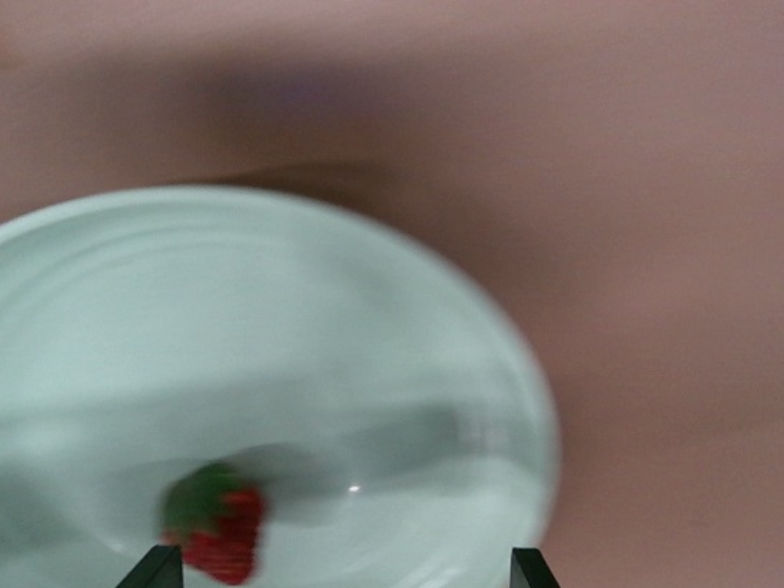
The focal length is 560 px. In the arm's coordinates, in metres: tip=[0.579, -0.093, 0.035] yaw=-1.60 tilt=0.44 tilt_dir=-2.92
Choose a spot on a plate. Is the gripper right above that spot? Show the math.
Plate: at (123, 339)
Going straight down, the gripper lands at: (341, 477)
Error right in the image ~ -0.060 m
Error up in the image ~ 0.059 m
Image right, in the arm's axes = (cos(yaw), sin(yaw)) = (cos(-1.60), sin(-1.60)) = (-0.029, -1.000)
Image up, in the arm's axes = (-sin(yaw), cos(yaw)) = (1.000, -0.029)
Move = error right * image right + error up * image up = -0.060 * (-0.029, -1.000) + 0.059 * (1.000, -0.029) = (0.061, 0.058) m
Target = tip + move = (0.579, -0.093) + (0.061, 0.058) = (0.640, -0.035) m
Distance to move = sqrt(0.061**2 + 0.058**2) = 0.084 m
Lined up (within 0.02 m)? 0.084 >= 0.02, so no
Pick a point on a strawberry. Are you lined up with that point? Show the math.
Strawberry: at (215, 508)
Going straight down, the gripper lands at: (341, 477)
Error right in the image ~ -0.039 m
Error up in the image ~ 0.009 m (as if seen from straight overhead; perspective puts the point's pixel below the landing spot)
Image right, in the arm's axes = (cos(yaw), sin(yaw)) = (cos(-1.60), sin(-1.60)) = (-0.029, -1.000)
Image up, in the arm's axes = (-sin(yaw), cos(yaw)) = (1.000, -0.029)
Move = error right * image right + error up * image up = -0.039 * (-0.029, -1.000) + 0.009 * (1.000, -0.029) = (0.010, 0.039) m
Target = tip + move = (0.579, -0.093) + (0.010, 0.039) = (0.589, -0.054) m
Distance to move = sqrt(0.010**2 + 0.039**2) = 0.040 m
Lined up (within 0.02 m)? 0.040 >= 0.02, so no
